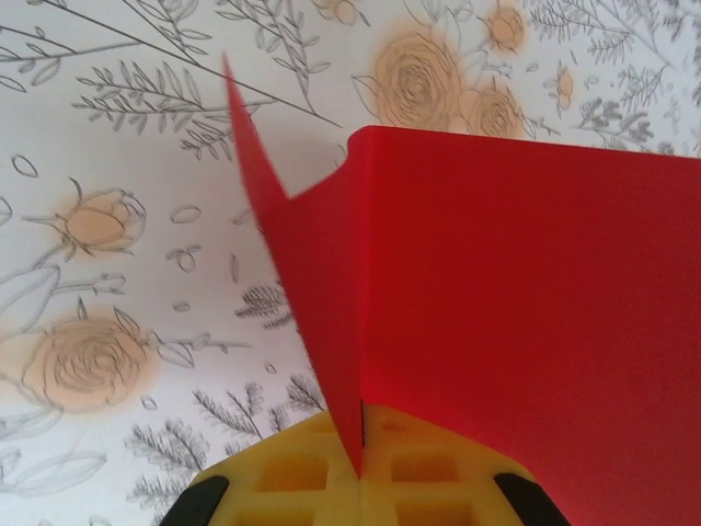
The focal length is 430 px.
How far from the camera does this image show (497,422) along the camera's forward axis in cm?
14.2

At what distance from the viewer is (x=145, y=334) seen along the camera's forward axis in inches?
4.88

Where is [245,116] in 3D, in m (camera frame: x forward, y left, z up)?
(0.132, 0.033, 0.045)

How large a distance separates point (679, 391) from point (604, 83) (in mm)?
160

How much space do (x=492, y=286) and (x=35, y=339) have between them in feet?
0.443

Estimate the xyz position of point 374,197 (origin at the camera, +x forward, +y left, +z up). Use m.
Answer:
(0.151, -0.007, 0.023)

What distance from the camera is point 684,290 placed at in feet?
0.450

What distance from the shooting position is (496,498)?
0.186ft

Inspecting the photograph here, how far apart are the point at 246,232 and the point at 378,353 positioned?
0.197 ft

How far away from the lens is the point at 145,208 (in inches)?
4.75

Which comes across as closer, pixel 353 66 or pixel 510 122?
pixel 353 66

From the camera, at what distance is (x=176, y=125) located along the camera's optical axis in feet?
0.402

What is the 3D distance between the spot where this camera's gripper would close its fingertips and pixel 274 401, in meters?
0.061

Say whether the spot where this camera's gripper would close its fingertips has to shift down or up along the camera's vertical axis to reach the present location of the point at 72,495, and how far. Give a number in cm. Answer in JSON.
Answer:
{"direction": "down", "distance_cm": 3.0}

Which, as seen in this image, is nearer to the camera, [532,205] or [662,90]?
[532,205]

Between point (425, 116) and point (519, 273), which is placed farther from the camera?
point (425, 116)

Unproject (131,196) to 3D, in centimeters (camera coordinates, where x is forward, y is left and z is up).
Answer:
(11.9, 6.2, 1.8)

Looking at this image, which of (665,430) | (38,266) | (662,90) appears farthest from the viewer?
(662,90)

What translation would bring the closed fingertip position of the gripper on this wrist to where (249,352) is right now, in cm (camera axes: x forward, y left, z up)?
(4.7, 3.5, 0.6)

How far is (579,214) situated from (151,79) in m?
0.138

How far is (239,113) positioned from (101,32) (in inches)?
1.57

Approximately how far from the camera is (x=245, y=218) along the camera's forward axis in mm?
135

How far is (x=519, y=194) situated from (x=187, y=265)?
0.361 ft

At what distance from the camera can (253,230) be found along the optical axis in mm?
137

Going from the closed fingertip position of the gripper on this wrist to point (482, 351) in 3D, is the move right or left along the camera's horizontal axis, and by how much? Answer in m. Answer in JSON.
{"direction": "right", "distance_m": 0.042}

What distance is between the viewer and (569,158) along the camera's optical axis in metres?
0.142

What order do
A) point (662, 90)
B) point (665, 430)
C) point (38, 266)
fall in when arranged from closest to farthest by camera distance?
point (38, 266) < point (665, 430) < point (662, 90)
